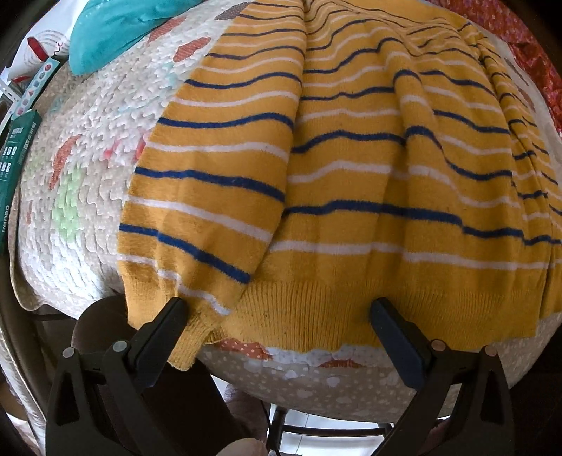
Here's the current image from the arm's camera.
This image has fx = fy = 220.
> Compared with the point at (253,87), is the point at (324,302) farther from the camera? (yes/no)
no
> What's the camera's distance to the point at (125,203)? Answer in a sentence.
It's 4.8 inches away.
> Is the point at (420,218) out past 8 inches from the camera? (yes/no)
no
